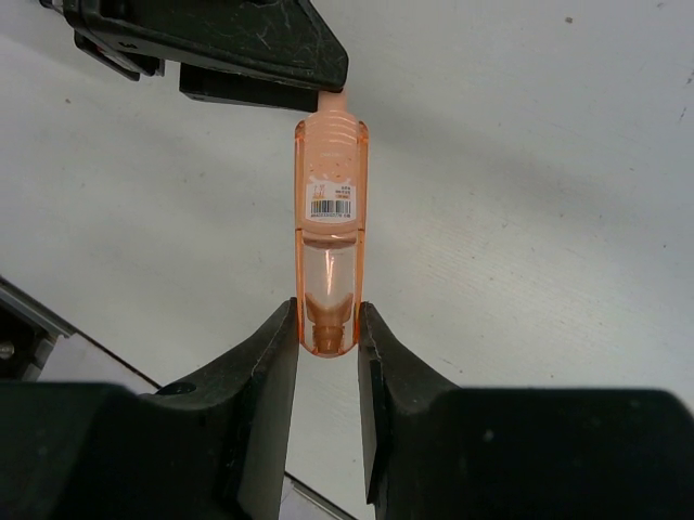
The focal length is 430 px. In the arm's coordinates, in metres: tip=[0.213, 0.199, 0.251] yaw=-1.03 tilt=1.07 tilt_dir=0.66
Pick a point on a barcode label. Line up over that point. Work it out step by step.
Barcode label: pixel (321, 208)
Where the gripper would land: (329, 313)
Error right in the picture ≈ 0.000 m
Error up in the picture ≈ 0.034 m
Picture right, in the arm's axes = (cos(yaw), sin(yaw)) = (cos(-1.03), sin(-1.03)) = (0.515, -0.857)
Picture up, in the arm's axes = (-sin(yaw), cos(yaw)) = (0.857, 0.515)
Move = error right × picture right + error up × picture up = 0.000 × (0.515, -0.857) + 0.034 × (0.857, 0.515) = (0.029, 0.018) m
New position = tip + move = (0.213, 0.199) + (0.029, 0.018) = (0.242, 0.217) m
Distance to move = √(0.029² + 0.018²) = 0.034 m
Lined up before the move (within 0.02 m)? 0.034 ≥ 0.02, so no
